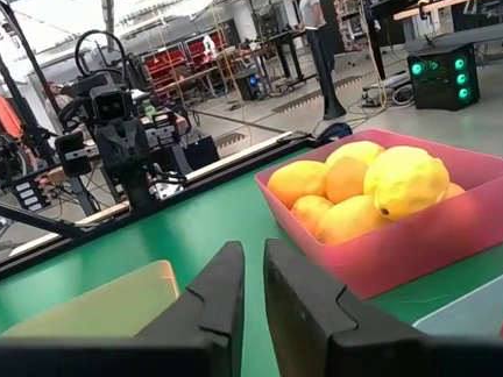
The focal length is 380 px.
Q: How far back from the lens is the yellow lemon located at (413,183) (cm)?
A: 30.6 cm.
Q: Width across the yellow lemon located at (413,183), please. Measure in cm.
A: 4.3 cm.
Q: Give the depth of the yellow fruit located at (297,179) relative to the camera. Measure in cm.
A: 47.4 cm.
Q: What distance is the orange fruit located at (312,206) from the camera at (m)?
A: 0.407 m.
